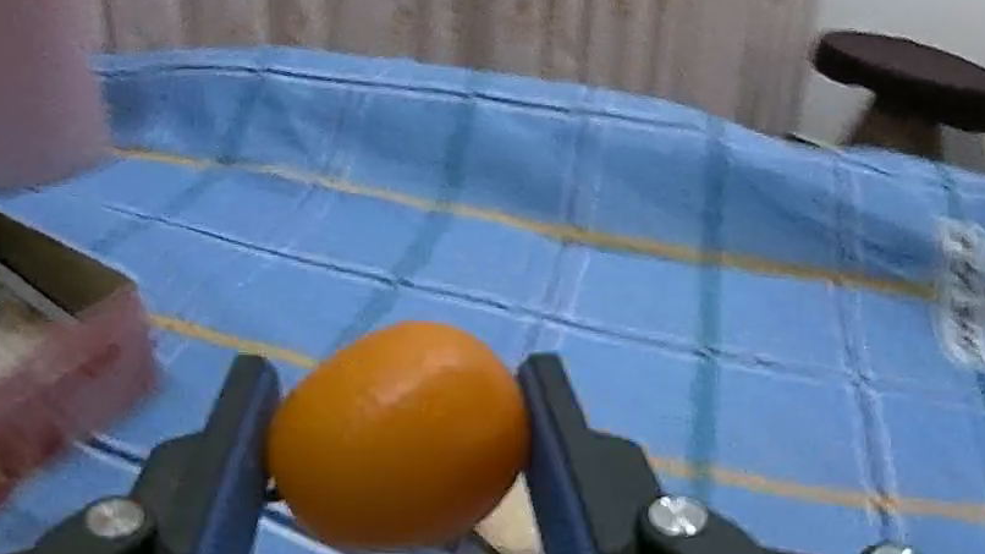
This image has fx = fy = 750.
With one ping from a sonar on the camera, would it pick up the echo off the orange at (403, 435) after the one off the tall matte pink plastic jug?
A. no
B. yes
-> A
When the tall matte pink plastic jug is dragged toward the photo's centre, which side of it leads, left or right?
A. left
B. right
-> B
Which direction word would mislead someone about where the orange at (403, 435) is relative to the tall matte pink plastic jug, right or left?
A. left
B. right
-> A
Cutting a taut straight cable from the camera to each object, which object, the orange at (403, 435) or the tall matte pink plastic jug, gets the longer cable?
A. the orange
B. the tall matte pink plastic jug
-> B
